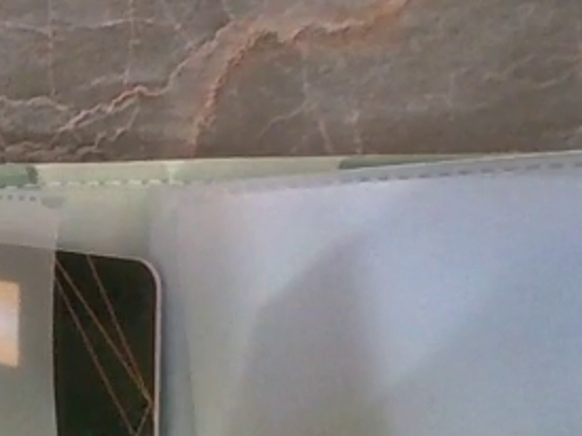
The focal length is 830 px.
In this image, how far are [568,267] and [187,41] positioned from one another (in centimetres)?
5.6

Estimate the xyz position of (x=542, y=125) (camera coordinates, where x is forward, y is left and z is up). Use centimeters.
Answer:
(8.8, -2.6, 1.0)

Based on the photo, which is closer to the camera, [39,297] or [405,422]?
[405,422]

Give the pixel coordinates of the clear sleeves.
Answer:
(422,369)

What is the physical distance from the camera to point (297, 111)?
101 millimetres

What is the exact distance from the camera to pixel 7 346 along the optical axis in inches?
4.41

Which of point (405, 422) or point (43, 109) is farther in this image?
point (43, 109)

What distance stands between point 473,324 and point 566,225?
1.4 centimetres

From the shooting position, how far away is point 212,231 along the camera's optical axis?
0.098 metres

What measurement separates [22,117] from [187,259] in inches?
1.57

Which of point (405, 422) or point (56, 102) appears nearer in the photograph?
point (405, 422)

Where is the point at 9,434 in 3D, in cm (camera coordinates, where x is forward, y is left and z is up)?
(11.3, 3.9, -3.0)

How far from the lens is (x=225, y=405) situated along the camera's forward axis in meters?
0.099

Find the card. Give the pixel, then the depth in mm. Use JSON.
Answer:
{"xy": [9, 369], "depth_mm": 112}

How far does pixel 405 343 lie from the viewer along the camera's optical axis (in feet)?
0.290

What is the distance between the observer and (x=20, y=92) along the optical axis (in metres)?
0.121

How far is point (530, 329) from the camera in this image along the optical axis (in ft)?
0.271

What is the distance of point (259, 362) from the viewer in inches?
3.79
